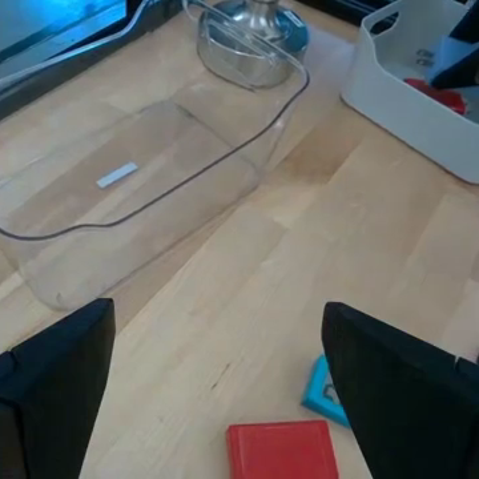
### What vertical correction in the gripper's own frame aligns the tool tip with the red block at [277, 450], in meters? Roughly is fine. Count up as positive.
-0.15

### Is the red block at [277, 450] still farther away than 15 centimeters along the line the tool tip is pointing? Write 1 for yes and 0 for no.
0

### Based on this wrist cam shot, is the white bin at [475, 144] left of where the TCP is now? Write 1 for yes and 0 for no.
0

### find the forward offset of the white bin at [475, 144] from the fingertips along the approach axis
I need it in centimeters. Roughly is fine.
30

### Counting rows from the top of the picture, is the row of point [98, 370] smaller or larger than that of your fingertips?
larger

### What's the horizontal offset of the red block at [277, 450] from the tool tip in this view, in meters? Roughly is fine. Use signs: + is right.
0.05

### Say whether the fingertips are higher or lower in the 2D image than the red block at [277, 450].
higher

